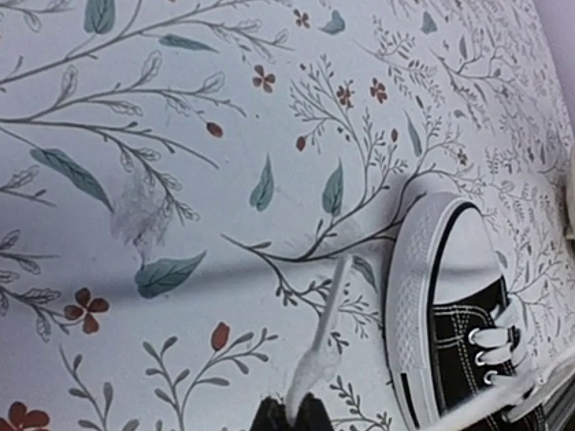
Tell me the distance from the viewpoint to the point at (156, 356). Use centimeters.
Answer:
It's roughly 15.8 centimeters from the lens.
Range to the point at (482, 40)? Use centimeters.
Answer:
Depth: 43.2 centimeters.
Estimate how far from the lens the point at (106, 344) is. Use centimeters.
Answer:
Close to 14.7 centimeters.
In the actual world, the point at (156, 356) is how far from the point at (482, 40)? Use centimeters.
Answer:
About 43.6 centimeters.
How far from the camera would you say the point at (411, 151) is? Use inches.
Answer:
Somewhere near 11.5 inches.
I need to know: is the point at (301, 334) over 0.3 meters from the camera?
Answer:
No
